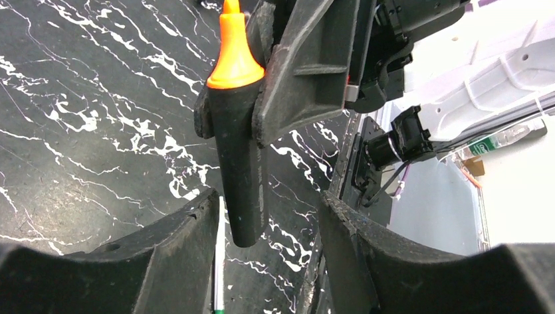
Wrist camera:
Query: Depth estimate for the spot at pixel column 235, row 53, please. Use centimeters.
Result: 9.3
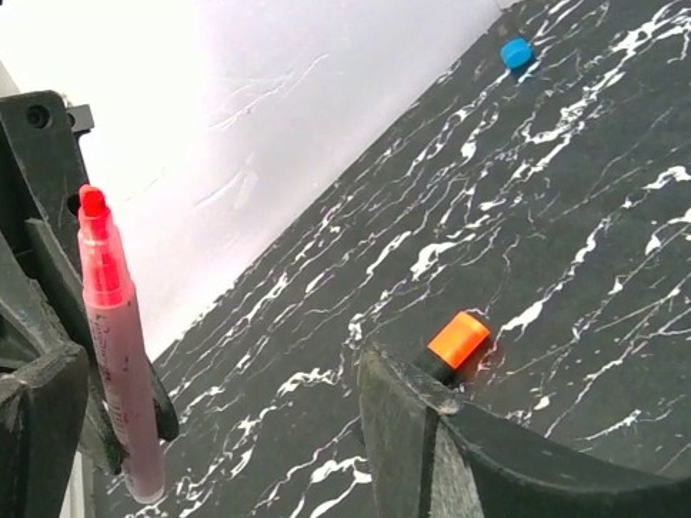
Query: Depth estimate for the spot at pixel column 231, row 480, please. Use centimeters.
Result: 45.6
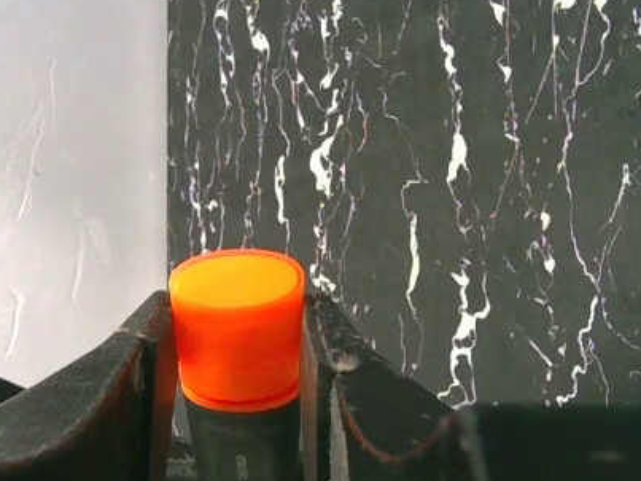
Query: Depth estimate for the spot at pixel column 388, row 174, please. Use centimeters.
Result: 44.1
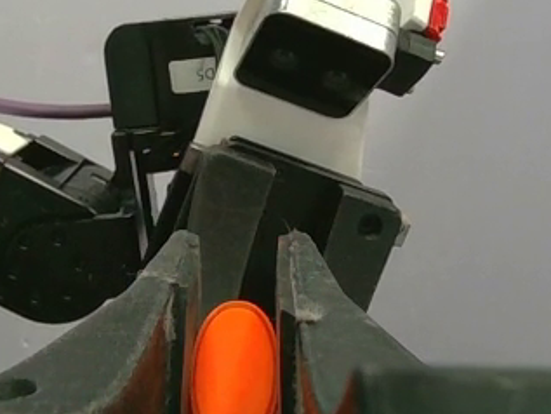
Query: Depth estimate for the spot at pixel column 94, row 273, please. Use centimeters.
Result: 29.3
